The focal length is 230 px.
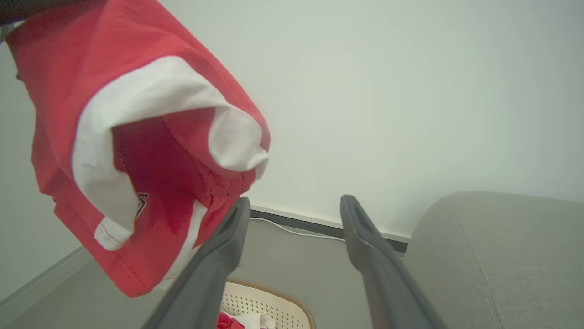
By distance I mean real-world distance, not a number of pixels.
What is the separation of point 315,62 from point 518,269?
57.0 cm

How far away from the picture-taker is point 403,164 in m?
0.634

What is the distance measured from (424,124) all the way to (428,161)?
0.106m

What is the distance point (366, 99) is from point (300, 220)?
1.559 feet

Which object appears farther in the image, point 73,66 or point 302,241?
point 302,241

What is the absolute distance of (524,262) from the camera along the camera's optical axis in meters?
0.280

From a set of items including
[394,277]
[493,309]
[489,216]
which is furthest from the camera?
[489,216]

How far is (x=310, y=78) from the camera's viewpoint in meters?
0.607

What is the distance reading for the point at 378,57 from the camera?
52.9 centimetres

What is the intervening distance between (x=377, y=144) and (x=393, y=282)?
24.33 inches

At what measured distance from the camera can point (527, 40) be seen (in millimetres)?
418

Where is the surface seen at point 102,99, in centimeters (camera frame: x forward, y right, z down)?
(8.9, -7.6, -3.3)

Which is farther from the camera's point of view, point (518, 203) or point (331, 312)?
point (331, 312)

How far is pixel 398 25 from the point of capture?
48.7 cm

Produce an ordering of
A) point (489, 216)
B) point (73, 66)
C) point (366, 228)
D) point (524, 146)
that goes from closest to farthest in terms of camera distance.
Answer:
1. point (366, 228)
2. point (73, 66)
3. point (489, 216)
4. point (524, 146)

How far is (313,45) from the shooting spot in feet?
1.851

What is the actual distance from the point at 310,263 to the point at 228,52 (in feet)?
2.249

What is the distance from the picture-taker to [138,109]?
92mm

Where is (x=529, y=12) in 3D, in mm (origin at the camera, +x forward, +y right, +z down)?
(396, 457, -323)

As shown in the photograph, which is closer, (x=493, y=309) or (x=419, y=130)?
(x=493, y=309)

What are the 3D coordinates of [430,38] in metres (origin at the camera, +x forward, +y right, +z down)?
(0.478, 0.303, -0.309)

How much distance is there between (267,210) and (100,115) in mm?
808

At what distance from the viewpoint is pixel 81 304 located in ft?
1.978
